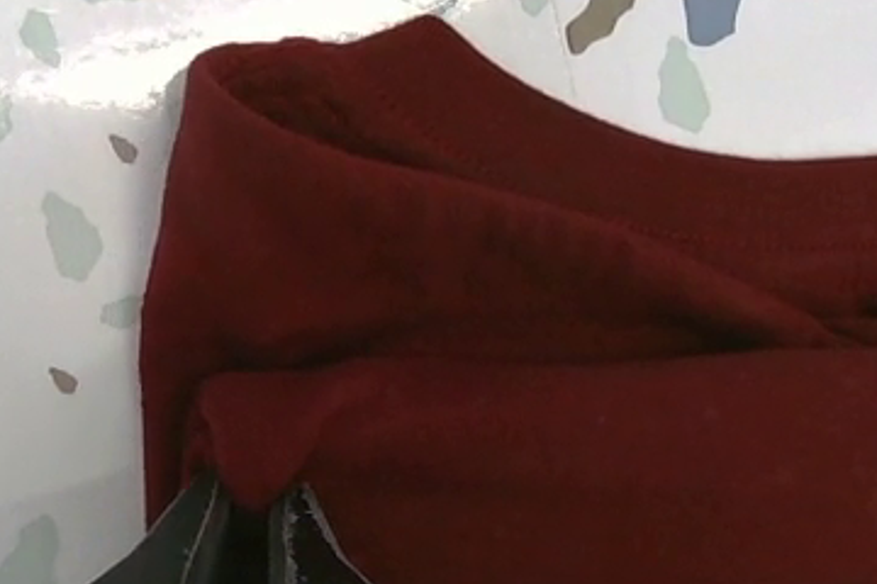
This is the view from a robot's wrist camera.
aligned with the cloth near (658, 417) within 3 cm?
A: Yes
B: No
-> B
Please report the distance between the lens and the cloth.
A: 15.9 cm
B: 30.0 cm
-> A
